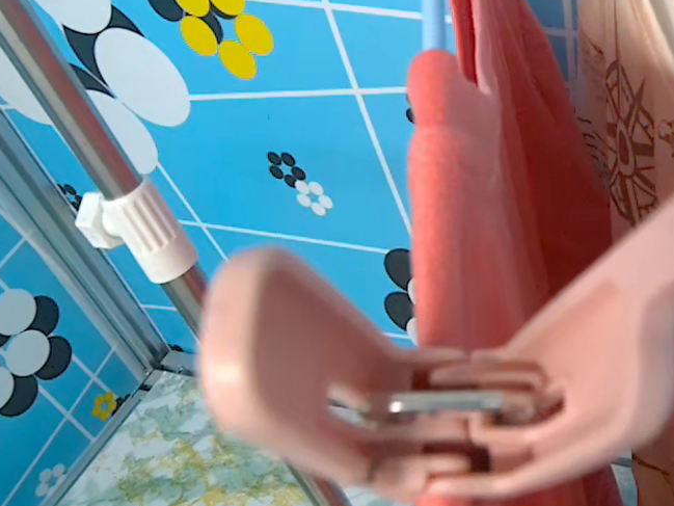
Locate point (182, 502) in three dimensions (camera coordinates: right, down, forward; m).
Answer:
(-0.141, 0.229, 0.758)

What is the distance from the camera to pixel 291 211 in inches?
26.55

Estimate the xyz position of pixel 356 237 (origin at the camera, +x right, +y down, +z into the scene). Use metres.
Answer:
(0.025, -0.014, 0.653)

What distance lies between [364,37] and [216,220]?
28.9 cm

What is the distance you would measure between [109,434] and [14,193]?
0.875ft

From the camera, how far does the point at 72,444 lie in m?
0.95

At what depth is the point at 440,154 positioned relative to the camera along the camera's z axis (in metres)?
0.12

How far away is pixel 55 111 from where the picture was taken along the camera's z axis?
0.36m

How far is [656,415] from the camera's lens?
0.07m

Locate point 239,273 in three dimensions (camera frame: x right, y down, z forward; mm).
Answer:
(-9, 2, 74)

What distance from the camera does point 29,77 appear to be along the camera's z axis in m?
0.35

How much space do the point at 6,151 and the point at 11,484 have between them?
1.150 ft

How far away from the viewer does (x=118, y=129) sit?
2.361ft

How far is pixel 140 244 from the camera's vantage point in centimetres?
39.8

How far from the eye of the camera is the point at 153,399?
0.88 m
